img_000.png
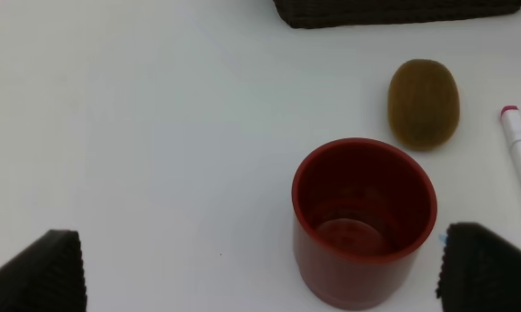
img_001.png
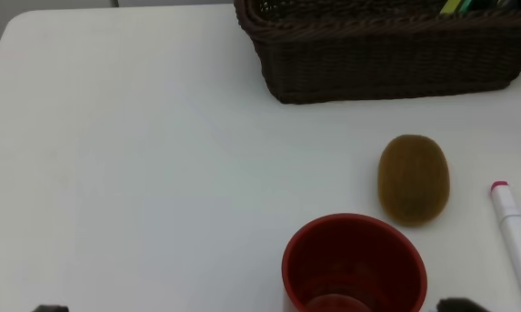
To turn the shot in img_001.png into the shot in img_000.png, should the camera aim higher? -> no
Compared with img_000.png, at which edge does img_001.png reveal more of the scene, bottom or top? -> top
